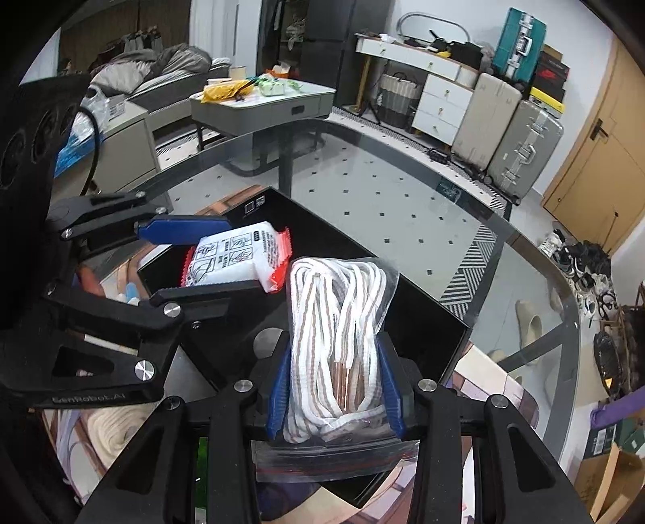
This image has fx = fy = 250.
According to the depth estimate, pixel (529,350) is 22.2 centimeters from the camera.
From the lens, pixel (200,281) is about 10.7 centimeters away.
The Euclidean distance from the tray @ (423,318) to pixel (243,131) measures 102.2 centimeters.
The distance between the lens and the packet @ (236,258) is 11.5 centimeters.
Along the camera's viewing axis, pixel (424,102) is 138.8 centimeters out.
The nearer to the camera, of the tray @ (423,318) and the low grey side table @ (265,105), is the tray.
